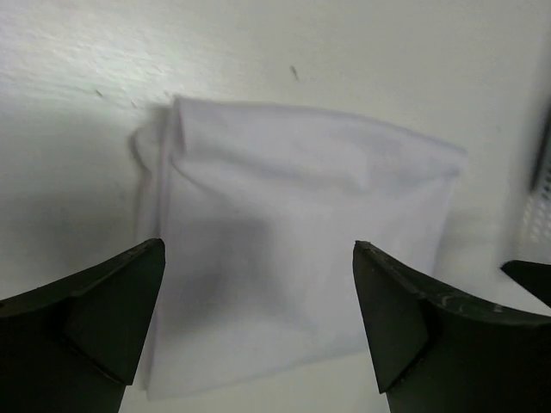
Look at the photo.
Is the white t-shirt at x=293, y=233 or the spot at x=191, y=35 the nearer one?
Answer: spot at x=191, y=35
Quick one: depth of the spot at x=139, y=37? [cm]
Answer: 18.3
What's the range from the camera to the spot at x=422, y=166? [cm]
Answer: 31.5
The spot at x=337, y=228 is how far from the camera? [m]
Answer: 0.286
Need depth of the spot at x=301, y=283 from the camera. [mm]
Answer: 284
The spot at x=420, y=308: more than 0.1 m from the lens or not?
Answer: no
